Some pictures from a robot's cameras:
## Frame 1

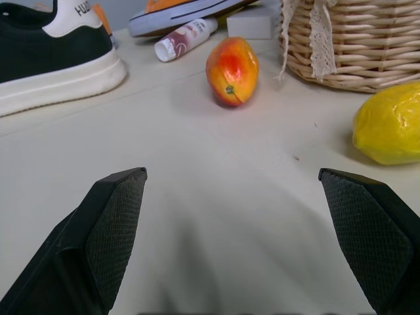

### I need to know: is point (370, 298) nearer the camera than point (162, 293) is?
yes

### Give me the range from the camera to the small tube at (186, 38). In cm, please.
approximately 39.1 cm

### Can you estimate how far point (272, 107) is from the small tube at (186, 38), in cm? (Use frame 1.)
approximately 21.5 cm

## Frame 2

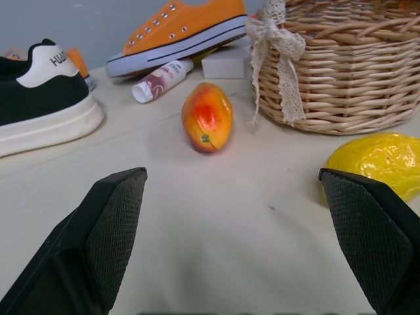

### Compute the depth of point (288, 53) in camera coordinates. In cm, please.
approximately 22.3 cm

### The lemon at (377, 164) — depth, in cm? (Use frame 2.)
approximately 15.8 cm

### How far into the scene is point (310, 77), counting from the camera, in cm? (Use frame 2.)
approximately 23.1 cm

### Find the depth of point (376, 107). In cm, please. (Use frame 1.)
approximately 15.9 cm

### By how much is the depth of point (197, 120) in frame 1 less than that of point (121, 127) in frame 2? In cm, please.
9.3 cm

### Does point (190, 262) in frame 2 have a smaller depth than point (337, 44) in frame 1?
yes

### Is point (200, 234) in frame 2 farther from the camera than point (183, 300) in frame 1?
yes

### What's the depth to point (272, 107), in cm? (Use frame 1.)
approximately 25.3 cm

